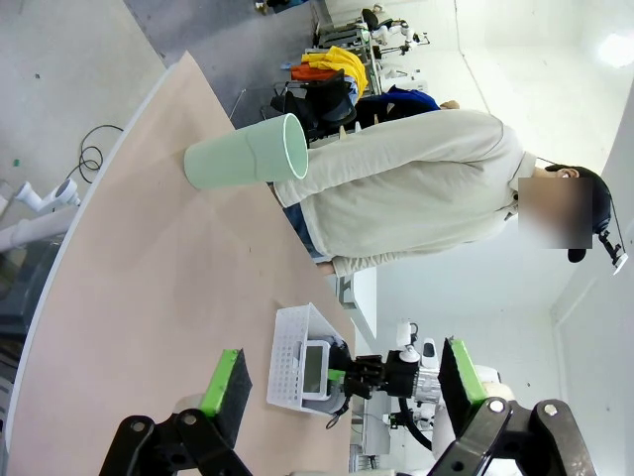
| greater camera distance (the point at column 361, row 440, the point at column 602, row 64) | point at column 602, row 64 |
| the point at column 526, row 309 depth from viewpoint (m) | 3.35 |
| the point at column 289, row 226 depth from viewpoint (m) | 0.83 |
